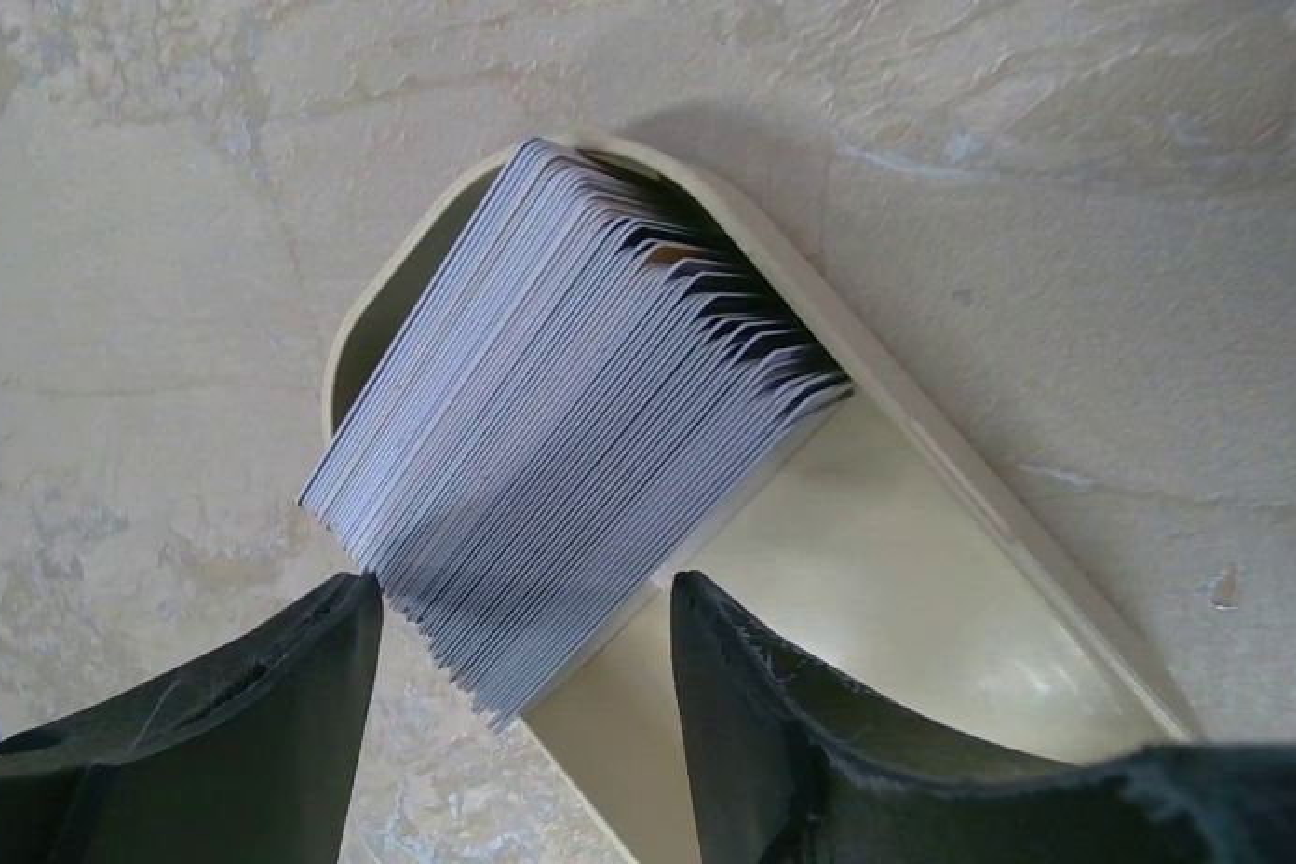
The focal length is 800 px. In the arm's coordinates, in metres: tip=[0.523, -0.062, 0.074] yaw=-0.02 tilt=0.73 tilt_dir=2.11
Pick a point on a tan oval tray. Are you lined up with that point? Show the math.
Tan oval tray: pixel (879, 548)
Where the gripper would land if it went straight down: (523, 590)
Error right in the image ≈ 0.059 m
Error up in the image ≈ 0.000 m
Image right, in the arm's axes = (cos(yaw), sin(yaw)) = (cos(-0.02), sin(-0.02)) = (1.000, -0.020)
Image up, in the arm's axes = (-sin(yaw), cos(yaw)) = (0.020, 1.000)
Move = error right * image right + error up * image up = 0.059 * (1.000, -0.020) + 0.000 * (0.020, 1.000) = (0.059, -0.001) m
Target = tip + move = (0.523, -0.062) + (0.059, -0.001) = (0.582, -0.063) m
Length of the move = sqrt(0.059^2 + (-0.001)^2) = 0.059 m
Lined up (within 0.02 m)? 0.059 >= 0.02, so no
